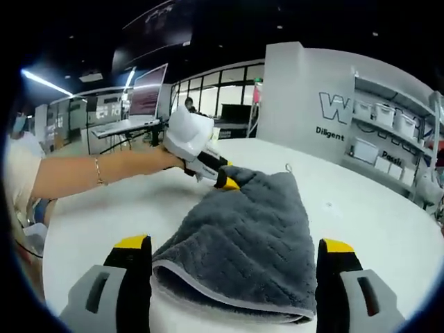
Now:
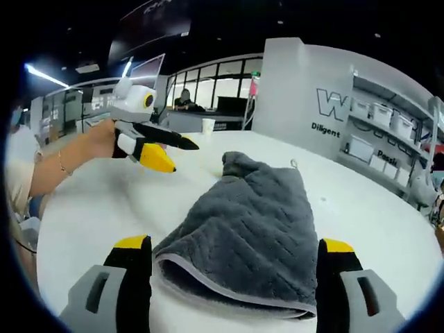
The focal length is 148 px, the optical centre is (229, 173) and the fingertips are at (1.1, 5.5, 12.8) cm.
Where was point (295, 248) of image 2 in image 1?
[288, 253]
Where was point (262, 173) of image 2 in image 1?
[256, 179]
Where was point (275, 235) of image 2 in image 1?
[267, 241]
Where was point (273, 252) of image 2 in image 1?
[266, 257]
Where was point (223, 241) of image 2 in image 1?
[215, 248]
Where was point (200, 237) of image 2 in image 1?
[193, 244]
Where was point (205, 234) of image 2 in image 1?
[197, 241]
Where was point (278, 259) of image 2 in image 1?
[272, 264]
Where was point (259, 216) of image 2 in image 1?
[253, 222]
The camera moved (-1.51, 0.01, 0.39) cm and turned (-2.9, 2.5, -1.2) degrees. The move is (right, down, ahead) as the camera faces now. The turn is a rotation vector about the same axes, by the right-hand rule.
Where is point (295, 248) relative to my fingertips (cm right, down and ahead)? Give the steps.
Same point in image 1: (288, 253)
Lens distortion: too large to triangulate
Depth by eye ≈ 14.8 cm
Right of the camera ≈ 7.8 cm
Down from the camera ≈ 9.1 cm
Offset = (right, down, depth) - fingertips = (7.8, 9.1, 14.8) - (1.1, 5.5, 12.8) = (6.7, 3.6, 2.0) cm
Between the fingers? no
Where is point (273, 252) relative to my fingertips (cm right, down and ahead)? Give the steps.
Same point in image 1: (266, 257)
Lens distortion: large, but it has little effect on this depth
Without the rotation = (266, 257) rotated by (2.9, -2.5, 1.2) degrees = (257, 247)
Parallax in x = 257 - 273 = -16 px
Pixels from centre = 257 - 229 = 28 px
Depth = (focal length × move right - pixels from centre × move ahead) / parallax = (148 × (-1.51) - 28 × 0.39) / (-16) = (-223.48 - 10.92) / (-16) = -234.4 / (-16) = 14.7 cm
Right of the camera ≈ 5.0 cm
Down from the camera ≈ 9.1 cm
Offset = (right, down, depth) - fingertips = (5.0, 9.1, 14.7) - (1.1, 5.5, 12.8) = (3.9, 3.6, 1.9) cm
Between the fingers? no
